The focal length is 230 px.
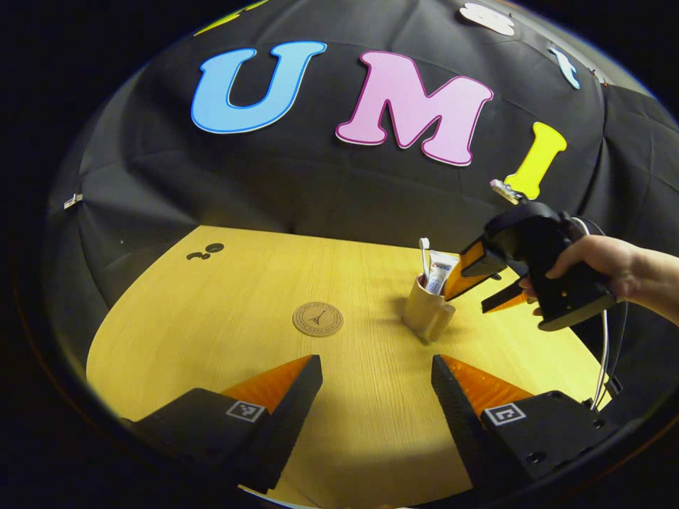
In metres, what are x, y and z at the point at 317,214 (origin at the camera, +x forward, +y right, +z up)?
(0.601, -0.062, 0.121)

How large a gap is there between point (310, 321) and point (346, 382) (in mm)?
139

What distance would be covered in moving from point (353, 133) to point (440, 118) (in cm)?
21.1

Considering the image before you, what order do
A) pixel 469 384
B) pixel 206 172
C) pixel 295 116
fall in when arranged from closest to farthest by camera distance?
1. pixel 469 384
2. pixel 295 116
3. pixel 206 172

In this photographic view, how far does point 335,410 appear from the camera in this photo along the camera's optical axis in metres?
0.231

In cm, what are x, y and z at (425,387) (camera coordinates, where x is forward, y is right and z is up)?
(26.4, 11.7, -22.5)

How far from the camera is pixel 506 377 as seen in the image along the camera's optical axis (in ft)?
0.833

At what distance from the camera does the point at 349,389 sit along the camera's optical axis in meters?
0.262

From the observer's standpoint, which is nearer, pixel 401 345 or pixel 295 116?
pixel 401 345

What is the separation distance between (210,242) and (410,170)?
0.578m

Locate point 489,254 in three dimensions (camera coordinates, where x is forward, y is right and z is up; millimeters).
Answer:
(190, 149, 1)

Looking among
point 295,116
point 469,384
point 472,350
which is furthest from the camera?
point 295,116

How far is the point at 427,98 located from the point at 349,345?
60.8cm

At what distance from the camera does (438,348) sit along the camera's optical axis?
1.095ft

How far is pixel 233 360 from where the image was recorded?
0.284 meters

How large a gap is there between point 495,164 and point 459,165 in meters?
0.116

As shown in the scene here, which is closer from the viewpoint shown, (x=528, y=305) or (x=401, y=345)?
(x=401, y=345)

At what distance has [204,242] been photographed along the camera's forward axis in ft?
1.885

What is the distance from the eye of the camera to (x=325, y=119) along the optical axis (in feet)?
1.406

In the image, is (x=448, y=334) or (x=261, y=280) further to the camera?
(x=261, y=280)

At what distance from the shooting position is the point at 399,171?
1.663ft

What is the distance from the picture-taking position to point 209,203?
57.8 cm

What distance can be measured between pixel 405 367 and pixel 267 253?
0.436 metres
